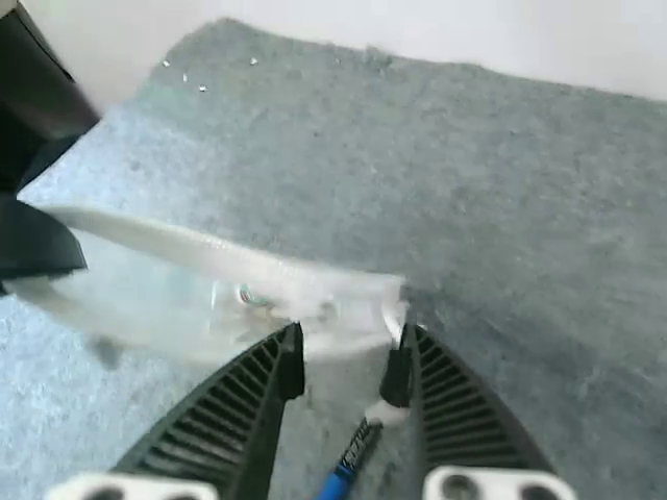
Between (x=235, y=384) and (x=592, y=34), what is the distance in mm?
368

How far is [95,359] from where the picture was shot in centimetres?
35.6

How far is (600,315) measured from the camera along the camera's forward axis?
280mm

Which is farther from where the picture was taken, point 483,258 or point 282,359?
point 483,258

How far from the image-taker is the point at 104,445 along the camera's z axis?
318 millimetres

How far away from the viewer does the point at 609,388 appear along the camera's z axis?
10.16 inches

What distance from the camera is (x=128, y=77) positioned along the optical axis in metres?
0.908

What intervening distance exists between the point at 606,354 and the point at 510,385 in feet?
0.185

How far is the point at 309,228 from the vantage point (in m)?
0.372

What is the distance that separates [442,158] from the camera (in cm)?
37.7

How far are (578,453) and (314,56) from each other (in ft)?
1.420

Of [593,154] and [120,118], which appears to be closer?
[593,154]

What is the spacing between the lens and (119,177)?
483 mm

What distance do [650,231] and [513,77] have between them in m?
0.177

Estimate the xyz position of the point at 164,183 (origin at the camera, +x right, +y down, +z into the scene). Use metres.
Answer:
(-0.174, -0.065, 0.457)

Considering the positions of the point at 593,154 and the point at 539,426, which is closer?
the point at 539,426

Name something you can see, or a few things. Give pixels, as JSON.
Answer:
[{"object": "pouch", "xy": [188, 281]}]

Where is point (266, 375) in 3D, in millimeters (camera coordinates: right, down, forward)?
(-18, 28, 107)
